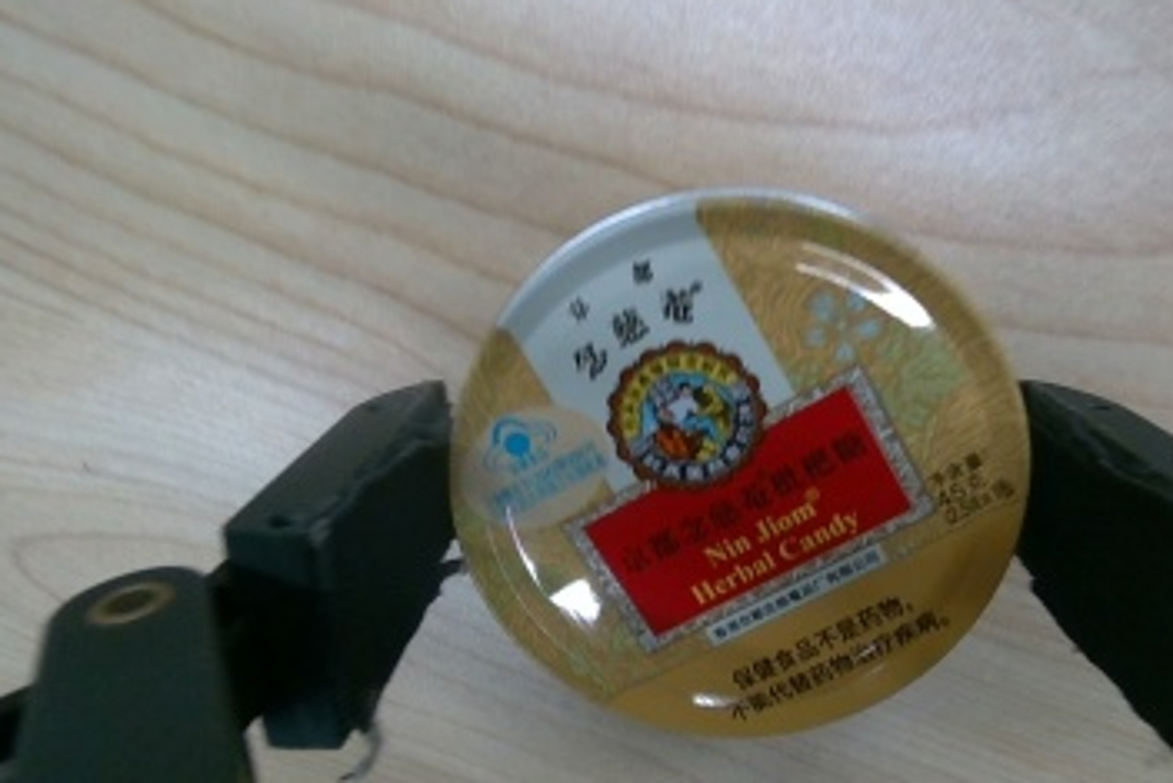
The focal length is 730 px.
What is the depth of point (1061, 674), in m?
0.125
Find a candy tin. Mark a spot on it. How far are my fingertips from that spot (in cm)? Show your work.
Where the fingertips would meet: at (725, 438), depth ~ 11.2 cm
Candy tin: at (738, 461), depth ~ 7.6 cm
Ahead = object depth - fingertip depth = 7.6 - 11.2 = -3.6 cm
Right of the fingertips ~ -0.2 cm
Down from the fingertips ~ 0.0 cm
Total distance = sqrt(ahead**2 + right**2 + down**2) = sqrt((-3.6)**2 + (-0.2)**2 + 0.0**2) = 3.6 cm
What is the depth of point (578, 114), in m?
0.100
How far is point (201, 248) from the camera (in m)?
0.106
